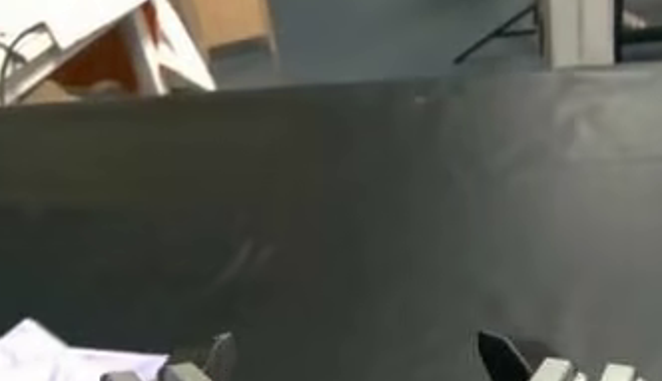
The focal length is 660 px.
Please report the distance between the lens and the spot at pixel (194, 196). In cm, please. About 52.6 centimeters
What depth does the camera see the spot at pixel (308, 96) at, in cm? About 63.0 centimeters
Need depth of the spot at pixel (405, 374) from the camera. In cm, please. About 34.1 centimeters
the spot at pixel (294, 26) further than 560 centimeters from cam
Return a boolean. False
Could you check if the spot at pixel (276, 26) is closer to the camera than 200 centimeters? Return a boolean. False
